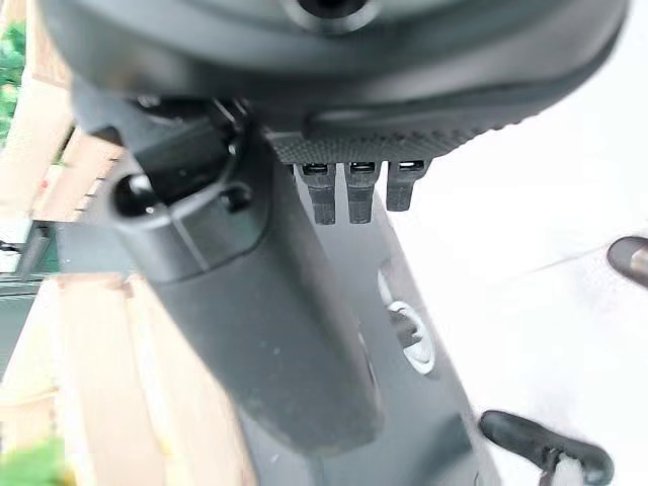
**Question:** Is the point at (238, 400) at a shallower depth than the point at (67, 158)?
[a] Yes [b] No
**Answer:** a

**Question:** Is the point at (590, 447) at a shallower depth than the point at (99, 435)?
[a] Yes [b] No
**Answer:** b

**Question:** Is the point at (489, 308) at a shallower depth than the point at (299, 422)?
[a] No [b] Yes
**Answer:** a

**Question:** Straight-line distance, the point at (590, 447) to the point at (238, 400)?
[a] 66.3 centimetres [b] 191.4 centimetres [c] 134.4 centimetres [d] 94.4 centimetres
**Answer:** a

